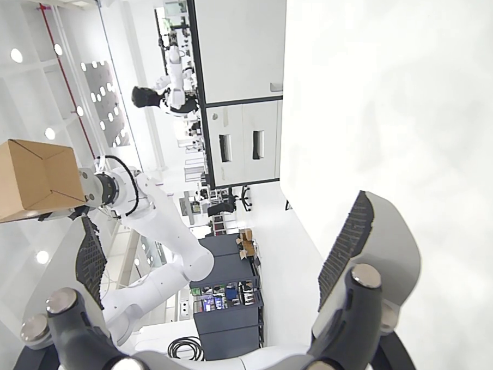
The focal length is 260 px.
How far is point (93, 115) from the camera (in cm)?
573.8
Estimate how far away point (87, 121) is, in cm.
571.5
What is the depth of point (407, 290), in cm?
8.0
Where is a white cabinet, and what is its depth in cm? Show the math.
Pixel: (241, 143)
Opposite edges: (243, 103), (249, 182)
Apparent span = √((249 - 243)² + (182 - 103)²) = 79 px
Physical span ≈ 31.6 cm
Distance = focal length × physical span / apparent span = 260 × 31.6 / 79 = 104.0 cm
